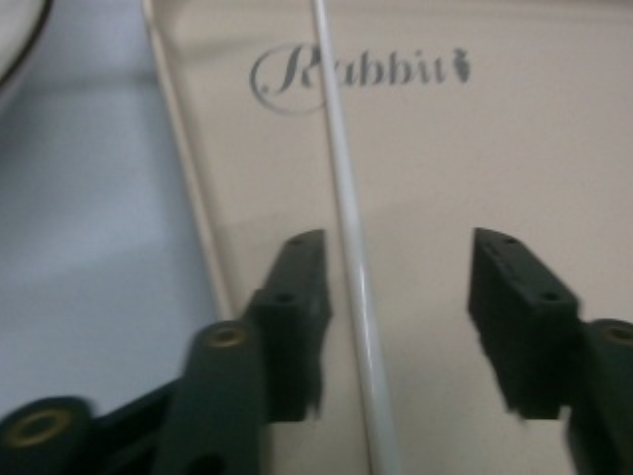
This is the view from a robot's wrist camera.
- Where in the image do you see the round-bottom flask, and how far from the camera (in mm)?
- I can't find the round-bottom flask in this picture.
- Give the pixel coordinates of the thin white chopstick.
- [355, 268]
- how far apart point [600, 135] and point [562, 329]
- I get 170 mm.
